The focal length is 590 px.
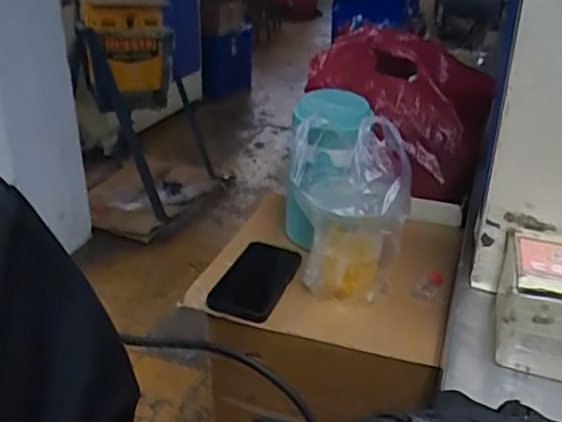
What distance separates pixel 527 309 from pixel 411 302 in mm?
302

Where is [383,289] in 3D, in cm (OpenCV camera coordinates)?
(13.9, 10.7, 80.8)

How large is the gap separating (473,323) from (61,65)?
5.058 ft

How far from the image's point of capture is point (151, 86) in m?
2.238

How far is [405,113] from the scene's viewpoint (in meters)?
0.952

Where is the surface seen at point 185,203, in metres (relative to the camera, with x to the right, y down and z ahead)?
(-0.392, -0.031, 2.429)

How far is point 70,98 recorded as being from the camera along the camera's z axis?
5.957 feet

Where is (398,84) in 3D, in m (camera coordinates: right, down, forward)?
(0.187, -0.201, 0.945)

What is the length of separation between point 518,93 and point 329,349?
348 millimetres

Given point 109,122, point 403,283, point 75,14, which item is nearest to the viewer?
point 403,283

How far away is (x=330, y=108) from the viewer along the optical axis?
0.756m

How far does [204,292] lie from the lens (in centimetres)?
77.2

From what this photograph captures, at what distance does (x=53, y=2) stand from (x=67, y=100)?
28.5 cm

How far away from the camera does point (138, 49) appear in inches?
78.68

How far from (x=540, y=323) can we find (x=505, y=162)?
0.172 m

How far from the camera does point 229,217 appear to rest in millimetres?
2514

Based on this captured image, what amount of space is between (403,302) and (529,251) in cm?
26.5

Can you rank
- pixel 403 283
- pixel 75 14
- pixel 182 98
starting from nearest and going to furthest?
pixel 403 283 < pixel 75 14 < pixel 182 98

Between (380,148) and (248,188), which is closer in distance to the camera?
(380,148)

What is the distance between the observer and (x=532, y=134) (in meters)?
0.555

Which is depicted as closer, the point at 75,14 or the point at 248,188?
the point at 75,14

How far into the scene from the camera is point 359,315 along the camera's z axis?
759 mm

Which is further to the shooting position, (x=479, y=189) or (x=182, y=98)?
(x=182, y=98)
